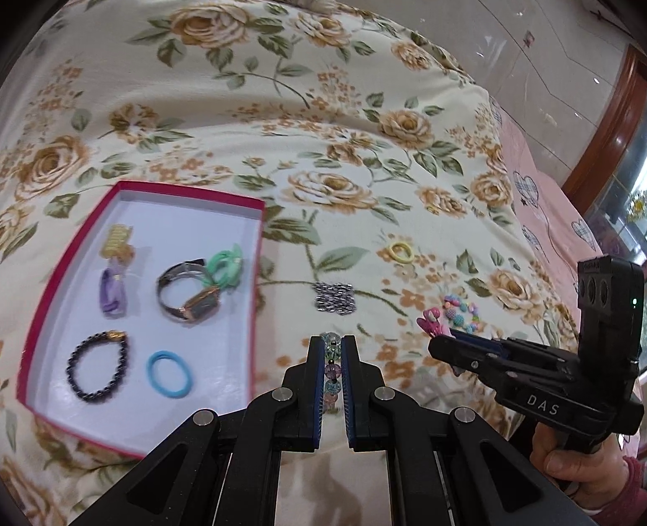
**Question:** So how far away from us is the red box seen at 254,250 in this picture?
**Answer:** Approximately 289 millimeters

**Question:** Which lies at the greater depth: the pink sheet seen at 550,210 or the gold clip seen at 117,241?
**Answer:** The pink sheet

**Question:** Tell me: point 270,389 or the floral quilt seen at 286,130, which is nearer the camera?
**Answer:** Point 270,389

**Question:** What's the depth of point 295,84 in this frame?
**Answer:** Approximately 477 millimeters

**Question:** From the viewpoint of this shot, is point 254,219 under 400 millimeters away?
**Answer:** Yes

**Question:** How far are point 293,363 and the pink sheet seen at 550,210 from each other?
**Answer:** Approximately 1404 millimeters

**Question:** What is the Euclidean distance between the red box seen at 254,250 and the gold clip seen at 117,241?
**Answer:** Approximately 157 millimeters

